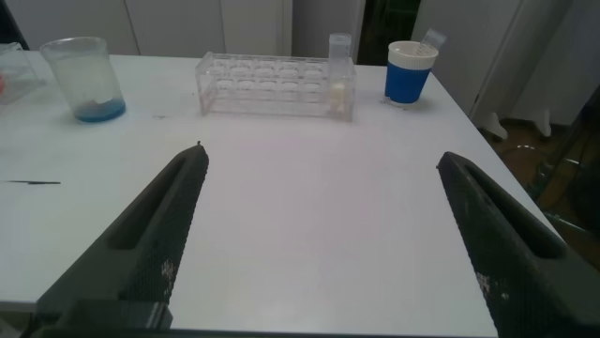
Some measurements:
open gripper how much for the blue-banded paper cup near (409, 62) (cm)? No need to be exact. Number only.
6
What is the longest measurement of the blue-banded paper cup near (409, 62) (cm)? No need to be exact. Number only.
10
